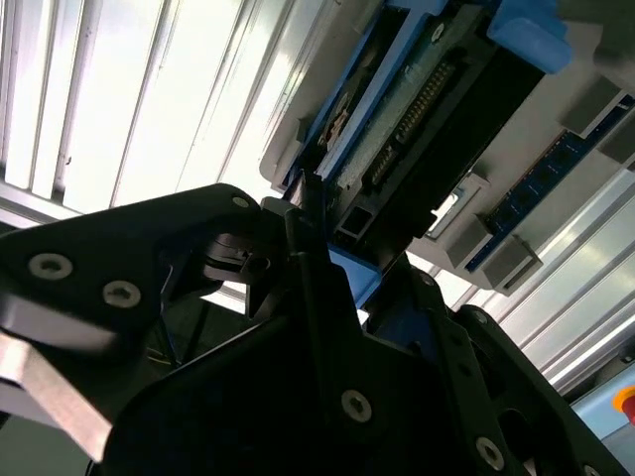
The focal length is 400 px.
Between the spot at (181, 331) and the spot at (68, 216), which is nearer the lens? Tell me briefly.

The spot at (68, 216), it seems.

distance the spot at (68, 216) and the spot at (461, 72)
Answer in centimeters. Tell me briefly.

Roughly 29.7 centimetres in a straight line.

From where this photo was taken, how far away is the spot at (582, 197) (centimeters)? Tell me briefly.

Maybe 26.9 centimetres.

